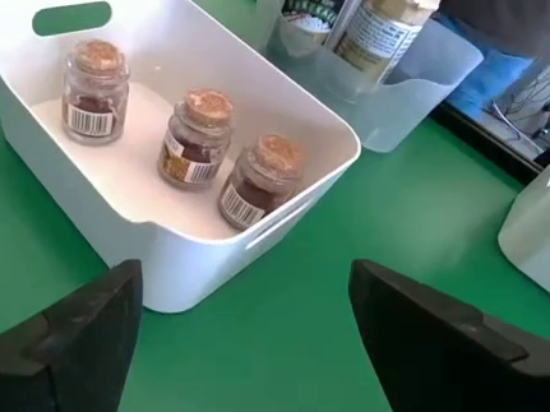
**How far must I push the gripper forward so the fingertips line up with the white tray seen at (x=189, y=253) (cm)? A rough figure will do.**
Along where the gripper points, the separation between its tips and the white tray seen at (x=189, y=253) is 6 centimetres.

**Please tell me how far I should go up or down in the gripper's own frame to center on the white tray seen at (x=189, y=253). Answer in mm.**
The up/down move of the end effector in its own frame that lines it up with the white tray seen at (x=189, y=253) is 22 millimetres down.

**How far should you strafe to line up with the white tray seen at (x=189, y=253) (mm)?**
Measured sideways from the fingers, the position of the white tray seen at (x=189, y=253) is 21 millimetres left.

